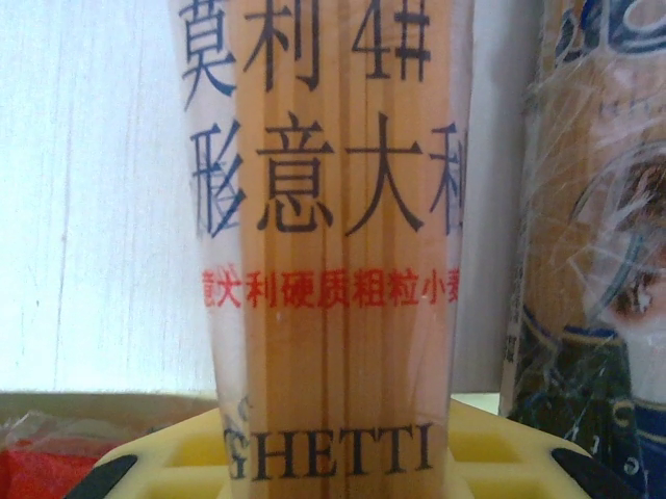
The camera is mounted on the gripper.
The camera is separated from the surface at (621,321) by 86 mm.
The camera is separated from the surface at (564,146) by 93 mm.
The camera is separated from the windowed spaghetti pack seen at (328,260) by 56 mm.
